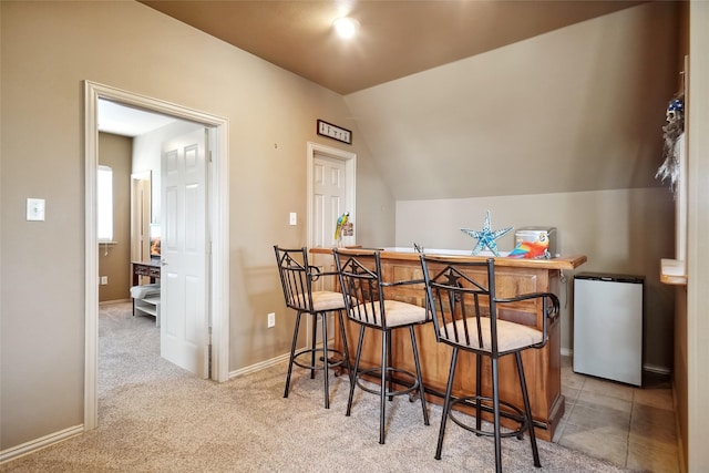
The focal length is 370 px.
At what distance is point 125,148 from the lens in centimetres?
589

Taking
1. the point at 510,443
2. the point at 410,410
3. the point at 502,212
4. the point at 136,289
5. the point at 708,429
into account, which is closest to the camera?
the point at 708,429

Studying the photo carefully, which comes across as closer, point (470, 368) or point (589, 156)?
point (470, 368)

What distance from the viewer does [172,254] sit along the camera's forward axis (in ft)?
10.8

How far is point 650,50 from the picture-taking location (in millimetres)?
2518

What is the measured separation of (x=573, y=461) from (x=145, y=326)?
4.48 meters

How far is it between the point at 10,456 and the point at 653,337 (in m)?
4.51

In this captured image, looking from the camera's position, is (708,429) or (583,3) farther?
(583,3)

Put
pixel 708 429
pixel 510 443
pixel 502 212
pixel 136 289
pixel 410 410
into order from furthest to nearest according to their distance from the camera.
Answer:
pixel 136 289 > pixel 502 212 > pixel 410 410 > pixel 510 443 > pixel 708 429

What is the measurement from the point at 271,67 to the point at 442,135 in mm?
1768

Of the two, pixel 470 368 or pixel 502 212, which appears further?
pixel 502 212

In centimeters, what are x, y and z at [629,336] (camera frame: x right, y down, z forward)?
(213, 77, 287)

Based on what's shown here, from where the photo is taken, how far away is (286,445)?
79.0 inches

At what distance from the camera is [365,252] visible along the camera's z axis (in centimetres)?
259

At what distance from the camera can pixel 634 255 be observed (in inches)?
129

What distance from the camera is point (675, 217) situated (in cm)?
291

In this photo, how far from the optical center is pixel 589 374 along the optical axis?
3031mm

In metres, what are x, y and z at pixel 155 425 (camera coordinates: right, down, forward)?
(-1.19, 1.13, 2.22)

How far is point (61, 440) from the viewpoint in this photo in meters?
2.07

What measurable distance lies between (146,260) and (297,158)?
3765 mm

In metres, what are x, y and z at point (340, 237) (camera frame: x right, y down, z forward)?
(-0.12, 0.01, 3.19)

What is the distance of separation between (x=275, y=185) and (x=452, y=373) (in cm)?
215

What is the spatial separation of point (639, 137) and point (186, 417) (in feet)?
12.8
